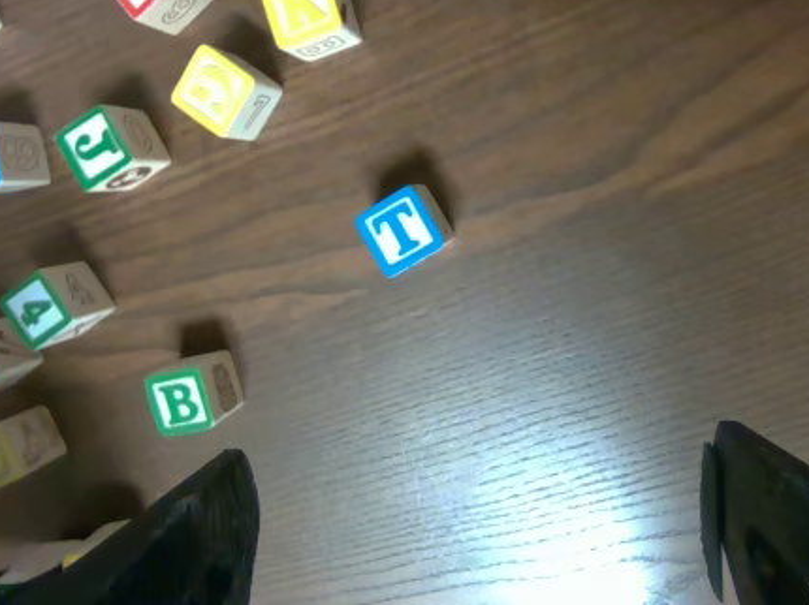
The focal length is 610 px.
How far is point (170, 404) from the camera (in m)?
0.29
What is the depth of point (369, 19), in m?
0.28
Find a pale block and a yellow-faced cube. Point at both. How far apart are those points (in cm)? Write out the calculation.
Pale block: at (59, 303), depth ≈ 28.9 cm
Yellow-faced cube: at (226, 94), depth ≈ 26.4 cm
Gap across the image ≈ 12.9 cm
Depth gap = 28.9 − 26.4 = 2.5 cm
Total distance = √(gap across the image² + depth gap²) = √(12.9² + 2.5²) = 13.1 cm
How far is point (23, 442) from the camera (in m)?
0.31
